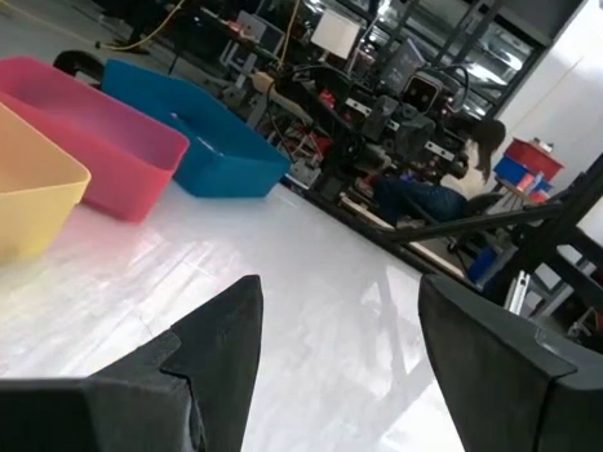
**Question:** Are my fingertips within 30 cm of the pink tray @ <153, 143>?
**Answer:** No

